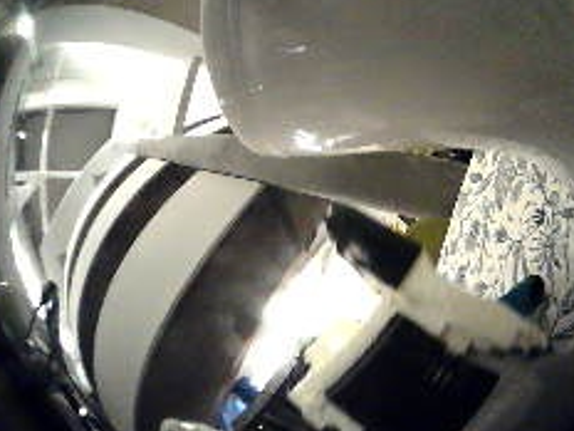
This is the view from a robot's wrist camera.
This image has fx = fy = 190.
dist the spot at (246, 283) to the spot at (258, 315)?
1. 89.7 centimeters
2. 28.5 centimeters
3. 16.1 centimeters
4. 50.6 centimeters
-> 1
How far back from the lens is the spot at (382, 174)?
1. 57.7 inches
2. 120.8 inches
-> 1
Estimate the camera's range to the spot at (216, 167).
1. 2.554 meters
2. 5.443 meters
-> 1
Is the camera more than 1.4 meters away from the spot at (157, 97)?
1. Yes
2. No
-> 1
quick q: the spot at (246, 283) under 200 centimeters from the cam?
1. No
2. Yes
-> 1
